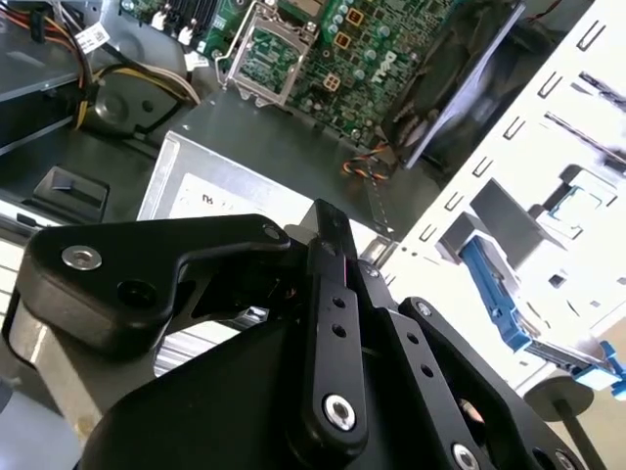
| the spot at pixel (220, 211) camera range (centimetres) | 22.4 |
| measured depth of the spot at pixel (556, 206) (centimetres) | 37.6 |
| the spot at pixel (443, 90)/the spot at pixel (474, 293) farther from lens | spot at pixel (474, 293) |
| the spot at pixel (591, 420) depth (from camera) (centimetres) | 190.2 |
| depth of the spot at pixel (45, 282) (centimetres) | 6.4 |
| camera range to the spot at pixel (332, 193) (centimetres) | 24.2 |
